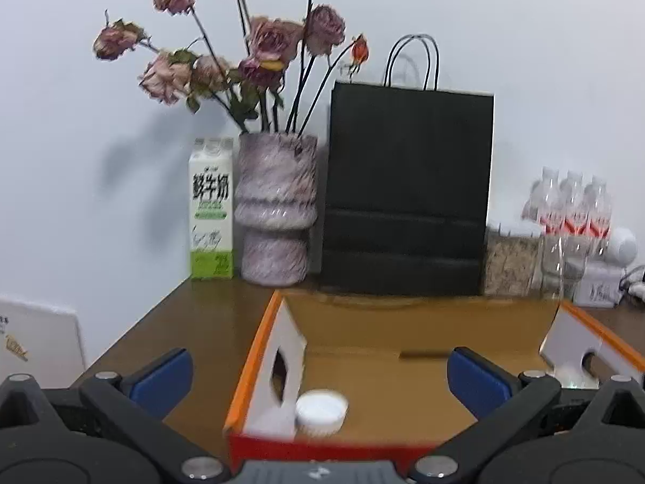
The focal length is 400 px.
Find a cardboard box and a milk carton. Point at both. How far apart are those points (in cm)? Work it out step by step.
Cardboard box: pixel (378, 351), depth ≈ 42.6 cm
Milk carton: pixel (212, 187), depth ≈ 62.7 cm
Gap in the image plane ≈ 32.1 cm
Depth gap = 62.7 - 42.6 = 20.1 cm
Total distance = √(gap in the image plane² + depth gap²) = √(32.1² + 20.1²) = 37.9 cm
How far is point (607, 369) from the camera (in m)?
0.30
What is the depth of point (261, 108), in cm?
56.1
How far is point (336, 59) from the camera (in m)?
0.65
